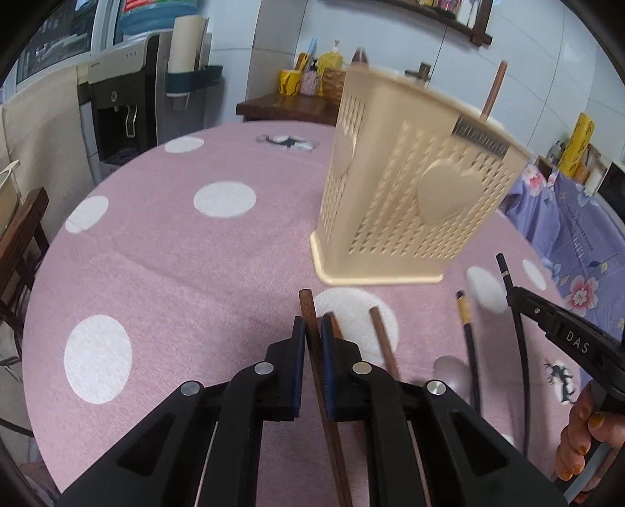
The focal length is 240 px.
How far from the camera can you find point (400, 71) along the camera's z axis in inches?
28.64

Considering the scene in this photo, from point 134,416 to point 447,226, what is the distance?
0.255m

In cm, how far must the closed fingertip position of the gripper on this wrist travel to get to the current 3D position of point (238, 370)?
5.7

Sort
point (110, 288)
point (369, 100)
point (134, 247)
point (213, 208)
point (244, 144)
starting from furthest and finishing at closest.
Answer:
point (244, 144) → point (213, 208) → point (134, 247) → point (110, 288) → point (369, 100)

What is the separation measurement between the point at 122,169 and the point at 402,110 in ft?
1.253

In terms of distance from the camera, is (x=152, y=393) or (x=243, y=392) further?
(x=152, y=393)

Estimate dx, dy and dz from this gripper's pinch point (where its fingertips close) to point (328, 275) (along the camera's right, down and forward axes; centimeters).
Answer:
(1.3, -2.3, 6.2)

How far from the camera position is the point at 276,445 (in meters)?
0.107

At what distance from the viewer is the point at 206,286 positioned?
0.556ft

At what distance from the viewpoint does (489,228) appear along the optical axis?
1.118 ft

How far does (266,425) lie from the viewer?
4.50 inches

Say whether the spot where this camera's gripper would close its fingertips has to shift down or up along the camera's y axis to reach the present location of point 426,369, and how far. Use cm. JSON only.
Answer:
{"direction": "down", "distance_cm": 4.8}

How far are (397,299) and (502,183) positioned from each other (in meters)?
0.131

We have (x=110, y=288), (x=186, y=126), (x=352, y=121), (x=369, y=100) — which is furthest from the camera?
(x=186, y=126)

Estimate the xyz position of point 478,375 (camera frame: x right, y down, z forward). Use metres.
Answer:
(0.138, 0.095, 0.148)

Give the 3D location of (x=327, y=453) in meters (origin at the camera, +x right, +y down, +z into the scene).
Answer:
(0.009, 0.113, 0.108)

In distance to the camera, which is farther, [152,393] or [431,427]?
[152,393]

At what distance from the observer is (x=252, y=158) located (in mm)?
323

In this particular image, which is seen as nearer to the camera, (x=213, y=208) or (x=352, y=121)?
(x=352, y=121)

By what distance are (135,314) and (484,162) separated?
263 mm

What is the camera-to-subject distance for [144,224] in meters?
0.197

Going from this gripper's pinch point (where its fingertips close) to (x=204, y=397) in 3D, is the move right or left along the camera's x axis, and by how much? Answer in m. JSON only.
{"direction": "left", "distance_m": 0.034}

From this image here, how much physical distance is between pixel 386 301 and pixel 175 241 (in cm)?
19.3

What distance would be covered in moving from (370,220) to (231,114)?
774 millimetres

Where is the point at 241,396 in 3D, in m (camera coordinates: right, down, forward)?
(-0.021, 0.040, 0.061)

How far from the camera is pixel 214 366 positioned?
13.2cm

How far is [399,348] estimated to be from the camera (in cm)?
16.5
